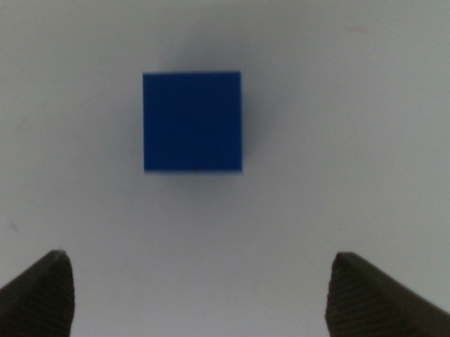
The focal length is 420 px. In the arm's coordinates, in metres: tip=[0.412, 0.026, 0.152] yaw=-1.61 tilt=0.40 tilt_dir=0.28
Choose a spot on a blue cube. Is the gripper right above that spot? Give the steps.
Blue cube: pixel (191, 99)
Going straight down, the gripper lands at: (220, 224)
Error right in the picture ≈ -0.013 m
Error up in the picture ≈ 0.070 m
Picture right, in the arm's axes = (cos(yaw), sin(yaw)) = (cos(-1.61), sin(-1.61)) = (-0.039, -0.999)
Picture up, in the arm's axes = (-sin(yaw), cos(yaw)) = (0.999, -0.039)
Move = error right × picture right + error up × picture up = -0.013 × (-0.039, -0.999) + 0.070 × (0.999, -0.039) = (0.070, 0.010) m
Goal = tip + move = (0.412, 0.026) + (0.070, 0.010) = (0.482, 0.036) m
Length of the move = √(0.070² + 0.010²) = 0.071 m
Lined up (within 0.02 m)? 0.071 ≥ 0.02, so no
